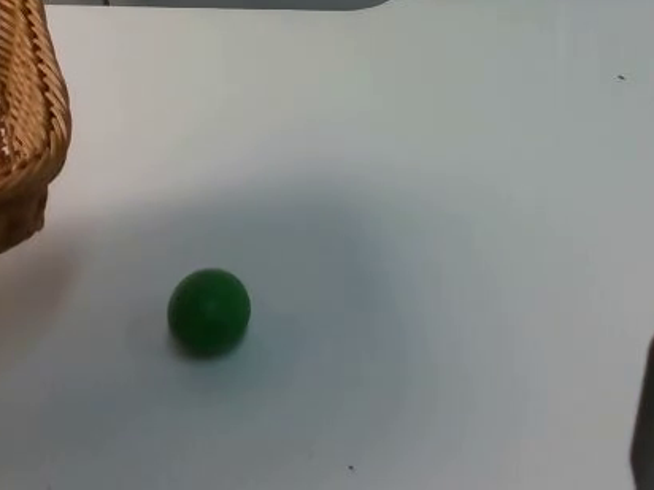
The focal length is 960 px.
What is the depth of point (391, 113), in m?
0.677
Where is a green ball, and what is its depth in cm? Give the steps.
Location: (208, 306)
Edges: (209, 270), (209, 356)
Size in the image = 356 - 270 = 86 px
True size ≈ 4.4 cm
Distance from the camera = focal length × true size / size in the image = 960 × 4.4 / 86 = 49.1 cm
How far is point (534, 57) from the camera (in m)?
0.724
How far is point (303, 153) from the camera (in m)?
0.647
